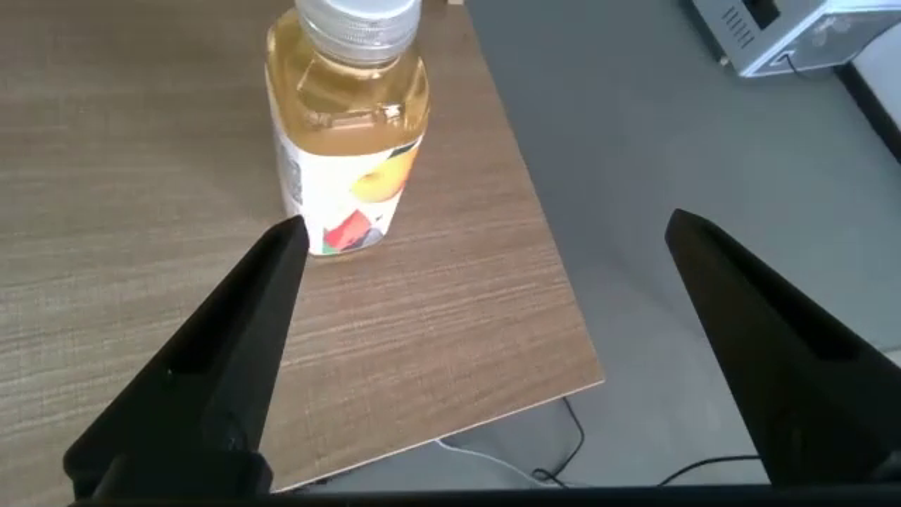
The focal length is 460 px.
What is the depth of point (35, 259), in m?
0.239
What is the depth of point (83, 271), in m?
0.243
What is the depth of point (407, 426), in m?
0.261
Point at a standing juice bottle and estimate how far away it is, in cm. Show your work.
Location: (345, 155)
Edges: (275, 132), (428, 116)
Apparent size = sqrt((428 - 275)**2 + (132 - 116)**2) = 154 px
Physical size ~ 5.9 cm
Depth = focal length * physical size / apparent size = 460 * 5.9 / 154 = 17.6 cm
